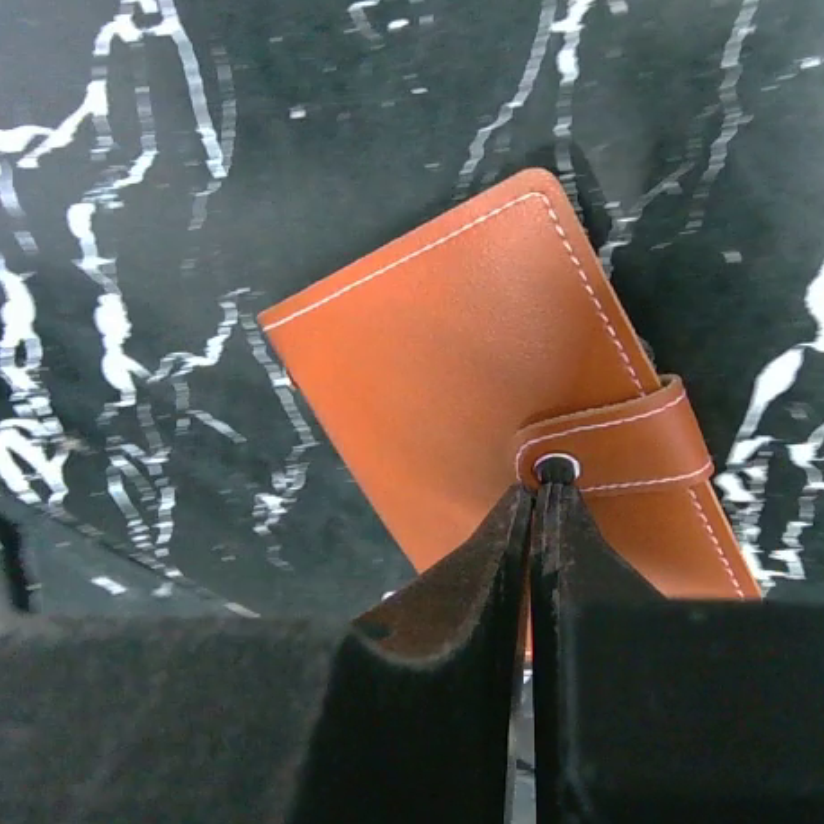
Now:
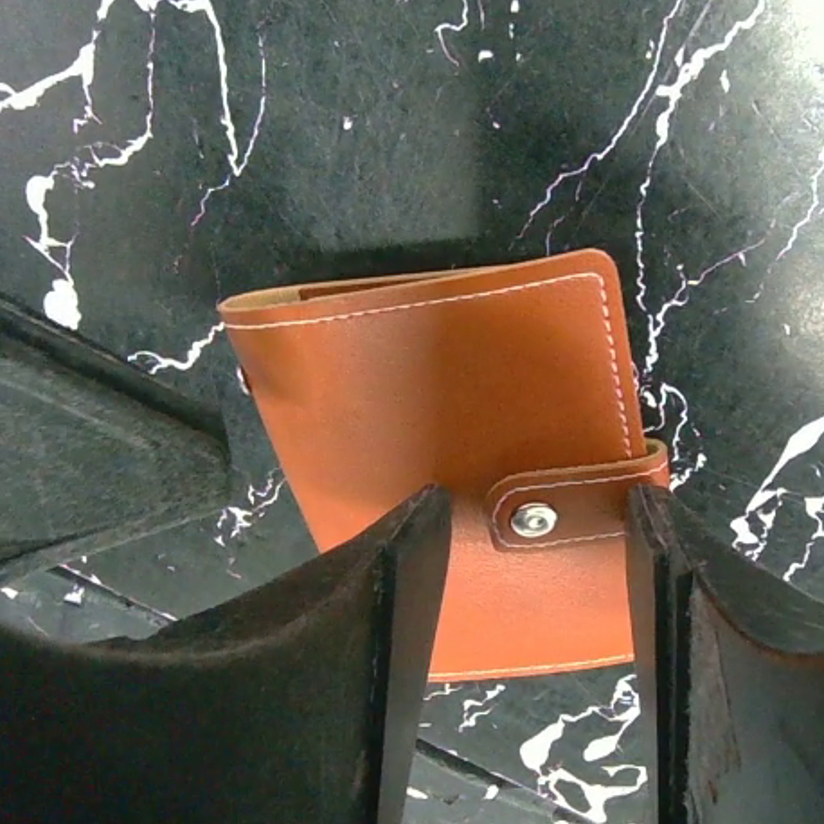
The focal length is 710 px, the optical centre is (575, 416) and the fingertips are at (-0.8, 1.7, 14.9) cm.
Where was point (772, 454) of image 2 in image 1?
[743, 398]
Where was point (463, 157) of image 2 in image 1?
[398, 126]
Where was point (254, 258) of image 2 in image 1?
[248, 252]
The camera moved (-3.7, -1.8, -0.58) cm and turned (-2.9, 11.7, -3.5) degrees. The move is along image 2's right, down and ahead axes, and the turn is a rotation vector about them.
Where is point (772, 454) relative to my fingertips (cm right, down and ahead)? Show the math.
Same point in image 1: (743, 398)
Lens distortion: small
Without the rotation = (743, 398) rotated by (2.9, -11.7, 3.5) degrees = (597, 369)
Parallax in x = 597 − 772 = -175 px
Pixels from centre = 597 − 575 = 22 px
Depth = (focal length × move right − pixels from centre × move ahead) ÷ parallax = (710 × (-3.7) − 22 × (-0.58)) ÷ (-175) = (-2627 − (-12.76)) ÷ (-175) = -2614.24 ÷ (-175) = 14.9 cm
Right of the camera = (x − centre x) × depth ÷ focal length = (772 − 575) × 14.9 ÷ 710 = 4.1 cm
Down from the camera = (y − centre y) × depth ÷ focal length = (454 − 416) × 14.9 ÷ 710 = 0.8 cm
Offset = (right, down, depth) − fingertips = (4.1, 0.8, 14.9) − (-0.8, 1.7, 14.9) = (4.9, -0.9, 0.0) cm
If I closed now, would that point be between the fingertips? maybe
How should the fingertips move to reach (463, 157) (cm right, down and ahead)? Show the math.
Same point in image 1: (398, 126)
Lens distortion: small
Without the rotation = (398, 126) rotated by (2.9, -11.7, 3.5) degrees = (249, 43)
Parallax in x = 249 − 463 = -214 px
Pixels from centre = 249 − 575 = -326 px
Depth = (focal length × move right − pixels from centre × move ahead) ÷ parallax = (710 × (-3.7) − (-326) × (-0.58)) ÷ (-214) = (-2627 − 189.08) ÷ (-214) = -2816.08 ÷ (-214) = 13.2 cm
Right of the camera = (x − centre x) × depth ÷ focal length = (463 − 575) × 13.2 ÷ 710 = -2.1 cm
Down from the camera = (y − centre y) × depth ÷ focal length = (157 − 416) × 13.2 ÷ 710 = -4.8 cm
Offset = (right, down, depth) − fingertips = (-2.1, -4.8, 13.2) − (-0.8, 1.7, 14.9) = (-1.3, -6.5, -1.7) cm
If I closed now, would that point be between the fingertips? no
